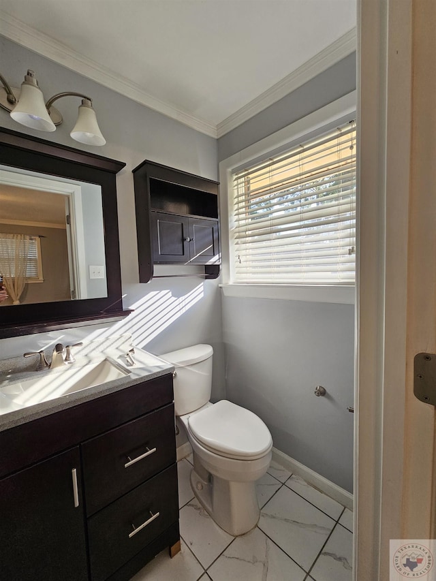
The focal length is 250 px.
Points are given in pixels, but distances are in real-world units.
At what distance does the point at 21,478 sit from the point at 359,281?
1.12m

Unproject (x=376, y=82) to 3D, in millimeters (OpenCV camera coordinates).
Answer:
(296, -389, 465)

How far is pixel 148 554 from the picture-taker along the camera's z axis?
3.51 ft

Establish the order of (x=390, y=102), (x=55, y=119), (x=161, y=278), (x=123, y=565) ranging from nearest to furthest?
1. (x=390, y=102)
2. (x=123, y=565)
3. (x=55, y=119)
4. (x=161, y=278)

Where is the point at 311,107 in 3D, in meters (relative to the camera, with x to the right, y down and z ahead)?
(0.52, -1.01, 1.37)

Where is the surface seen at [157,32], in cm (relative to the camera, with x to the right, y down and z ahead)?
(-28, -119, 114)

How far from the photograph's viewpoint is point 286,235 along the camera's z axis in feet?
5.18

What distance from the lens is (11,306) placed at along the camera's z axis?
1.13 metres

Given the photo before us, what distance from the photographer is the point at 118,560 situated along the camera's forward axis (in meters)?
0.98

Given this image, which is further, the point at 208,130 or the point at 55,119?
the point at 208,130

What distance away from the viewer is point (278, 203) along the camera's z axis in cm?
160

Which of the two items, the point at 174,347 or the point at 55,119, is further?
the point at 174,347

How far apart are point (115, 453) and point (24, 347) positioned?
0.66 meters

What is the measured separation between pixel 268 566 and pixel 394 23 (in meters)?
1.84

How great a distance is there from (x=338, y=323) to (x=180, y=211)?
122 cm

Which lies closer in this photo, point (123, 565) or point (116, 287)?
point (123, 565)

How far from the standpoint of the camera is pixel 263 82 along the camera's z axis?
1.46m

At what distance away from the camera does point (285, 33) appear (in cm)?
118

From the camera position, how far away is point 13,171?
1.14 meters

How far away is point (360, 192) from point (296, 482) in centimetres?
176

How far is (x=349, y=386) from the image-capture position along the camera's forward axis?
1.32m

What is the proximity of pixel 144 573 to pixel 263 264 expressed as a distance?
1.69 metres

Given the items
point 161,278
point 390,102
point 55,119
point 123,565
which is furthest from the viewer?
point 161,278
